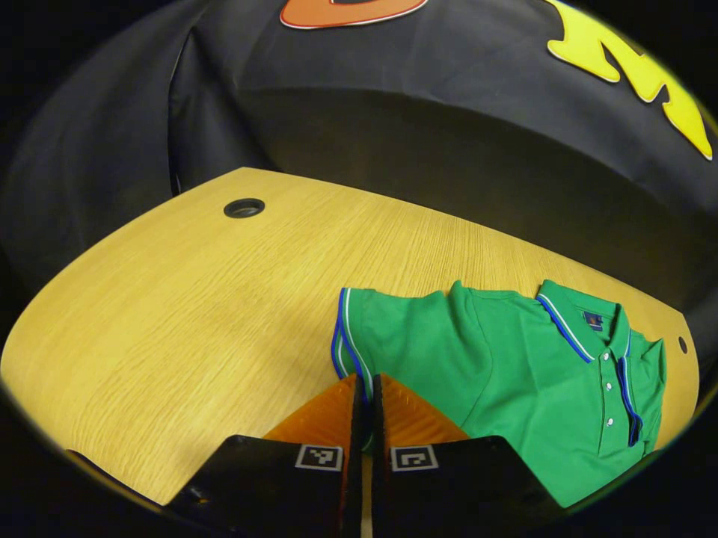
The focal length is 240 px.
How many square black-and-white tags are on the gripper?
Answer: Two tags
Estimate the true distance between the shirt at (533, 373) and the table at (203, 299). (Unit: inches) No need to be exact.
Answer: 10
Quick one: depth of the spot at pixel (517, 371)? (Unit: inches) No need to be exact.
Answer: 5
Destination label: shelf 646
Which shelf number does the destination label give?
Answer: The label gives shelf 646.
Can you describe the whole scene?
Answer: A green polo shirt with blue and white trim lies on a light wood-grained table. Black material hangs behind the table, with an orange shape and a yellow shape on it. A gripper with black and orange parts reaches in from the bottom, over one end of the shirt.
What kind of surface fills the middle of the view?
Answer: It is a light, wood-grained tabletop.
I want to know how far the table at (203, 299) is from the camera. (Unit: inches) No need to be exact.
Answer: 6
